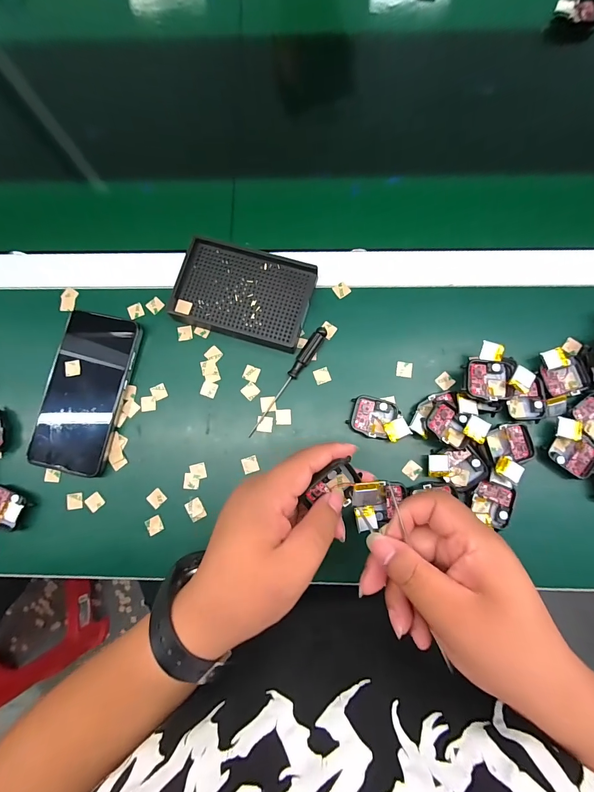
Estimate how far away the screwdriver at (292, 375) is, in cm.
34.8
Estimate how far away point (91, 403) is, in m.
0.343
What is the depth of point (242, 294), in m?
0.343
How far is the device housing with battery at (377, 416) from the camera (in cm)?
33.7
